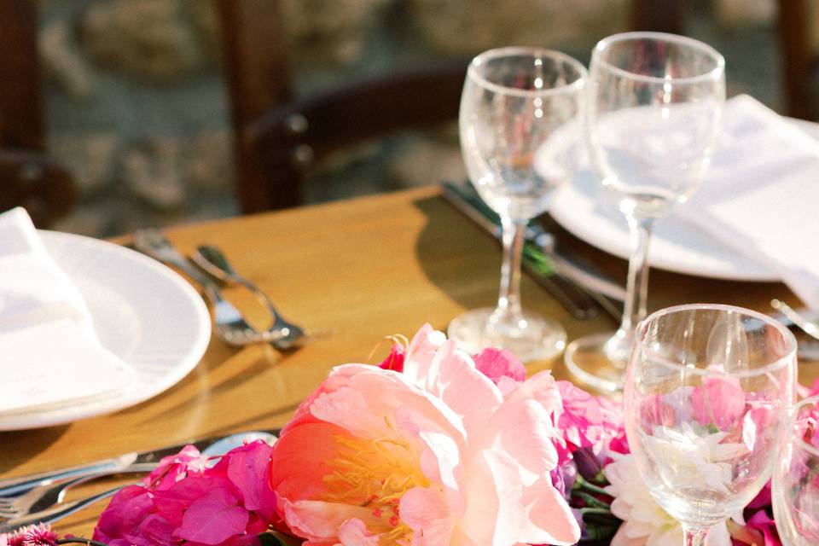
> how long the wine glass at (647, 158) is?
18.6cm, roughly.
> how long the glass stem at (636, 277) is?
6.8cm, roughly.
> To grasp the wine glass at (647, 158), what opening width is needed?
Close to 6.1cm.
